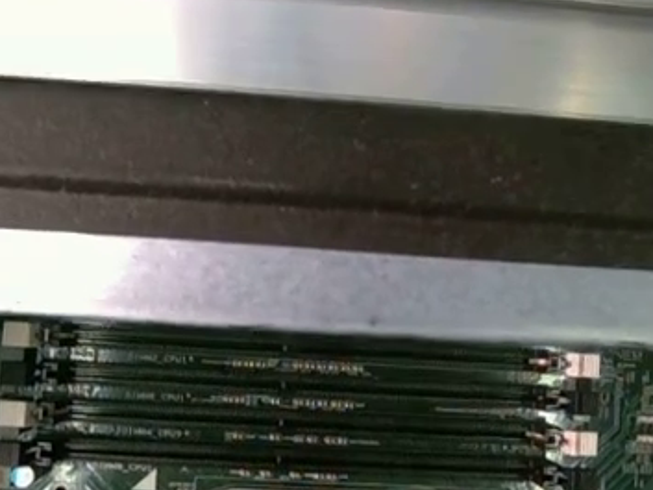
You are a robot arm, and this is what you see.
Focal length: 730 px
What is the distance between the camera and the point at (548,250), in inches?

Around 2.4 in.

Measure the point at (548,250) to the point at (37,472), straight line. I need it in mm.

Estimated: 176 mm.

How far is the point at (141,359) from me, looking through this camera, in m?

0.201 m, roughly.

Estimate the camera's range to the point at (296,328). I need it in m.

Approximately 0.059 m.

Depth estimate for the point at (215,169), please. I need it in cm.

Looks like 5.8 cm.

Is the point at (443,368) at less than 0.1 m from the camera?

No

